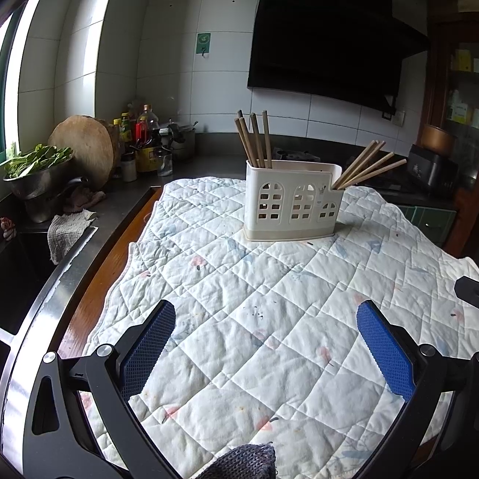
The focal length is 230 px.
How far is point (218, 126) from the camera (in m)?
1.109
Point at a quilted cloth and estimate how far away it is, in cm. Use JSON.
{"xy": [264, 313], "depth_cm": 28.9}
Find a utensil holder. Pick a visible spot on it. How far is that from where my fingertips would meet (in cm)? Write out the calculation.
Where the fingertips would meet: pixel (266, 297), depth ~ 13.1 cm
Utensil holder: pixel (290, 201), depth ~ 40.1 cm
Ahead = object depth - fingertip depth = 40.1 - 13.1 = 27.0 cm
Right of the fingertips ~ 4.4 cm
Down from the fingertips ~ -10.1 cm
Total distance = sqrt(ahead**2 + right**2 + down**2) = sqrt(27.0**2 + 4.4**2 + (-10.1)**2) = 29.2 cm
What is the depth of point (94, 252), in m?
0.383
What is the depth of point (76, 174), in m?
0.577
